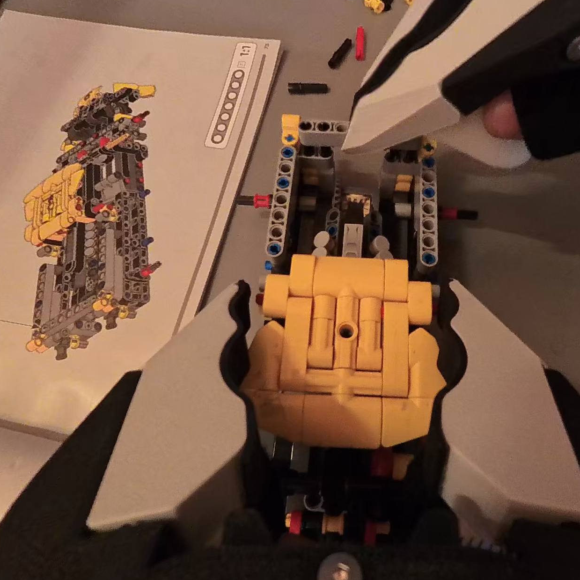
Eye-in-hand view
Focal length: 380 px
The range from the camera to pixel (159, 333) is 7.8 inches.
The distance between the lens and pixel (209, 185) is 9.0 inches.
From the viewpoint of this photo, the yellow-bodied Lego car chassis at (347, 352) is 4.6 inches away.
